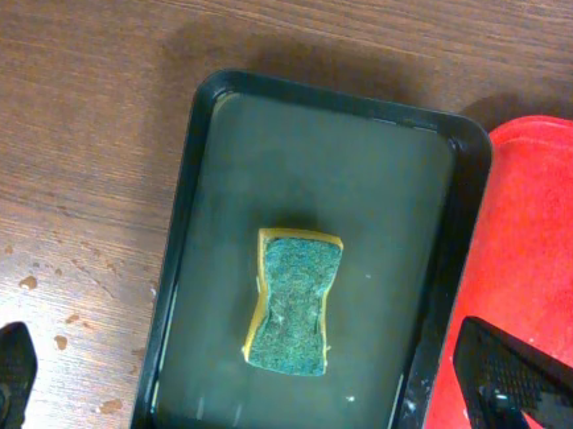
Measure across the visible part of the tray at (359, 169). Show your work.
True size ≈ 19.2 cm
Edges: (168, 245), (452, 300)
Size in pixels = √((452 - 168)² + (300 - 245)²) = 289 px
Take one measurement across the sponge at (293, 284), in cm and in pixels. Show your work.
True size ≈ 9.7 cm
Edges: (282, 373), (301, 232)
Size in pixels = √((301 - 282)² + (373 - 232)²) = 142 px
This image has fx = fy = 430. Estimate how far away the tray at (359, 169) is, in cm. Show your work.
Depth = focal length × true size / size in pixels = 430 × 19.2 / 289 = 28.6 cm
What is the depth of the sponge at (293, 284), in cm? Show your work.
Depth = focal length × true size / size in pixels = 430 × 9.7 / 142 = 29.4 cm
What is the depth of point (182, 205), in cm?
29.3
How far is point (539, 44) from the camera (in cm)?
29.8
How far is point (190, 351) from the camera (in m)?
0.317
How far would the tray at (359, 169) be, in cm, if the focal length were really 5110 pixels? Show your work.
Depth = focal length × true size / size in pixels = 5110 × 19.2 / 289 = 339.5 cm
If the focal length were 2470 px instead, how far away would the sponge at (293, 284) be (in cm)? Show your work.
Depth = focal length × true size / size in pixels = 2470 × 9.7 / 142 = 168.7 cm
